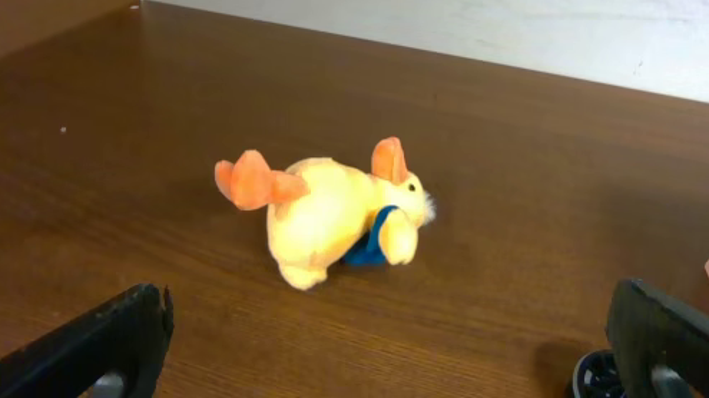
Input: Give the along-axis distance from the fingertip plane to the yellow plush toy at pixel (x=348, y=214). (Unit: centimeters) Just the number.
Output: 16.1
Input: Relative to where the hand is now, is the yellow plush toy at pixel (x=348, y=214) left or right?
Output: left
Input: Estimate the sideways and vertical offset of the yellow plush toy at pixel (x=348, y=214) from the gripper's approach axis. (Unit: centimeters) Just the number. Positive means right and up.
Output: [-2.7, -9.0]
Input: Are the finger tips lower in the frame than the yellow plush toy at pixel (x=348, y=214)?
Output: yes
